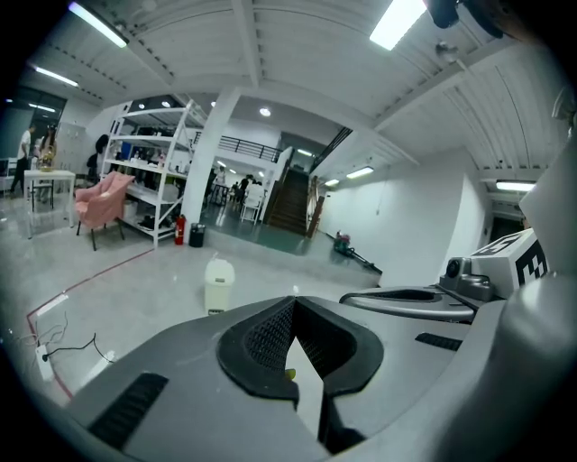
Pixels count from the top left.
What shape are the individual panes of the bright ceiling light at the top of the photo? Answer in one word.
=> Rectangular
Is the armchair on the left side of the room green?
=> No, it's pink.
please estimate depth for the bin at pixel (218, 285)
Answer in cm. Tell me briefly.
=> It's about 84 cm away.
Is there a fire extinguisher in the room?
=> Yes, a red fire extinguisher stands on the floor by the white pillar.
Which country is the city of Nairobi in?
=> Kenya
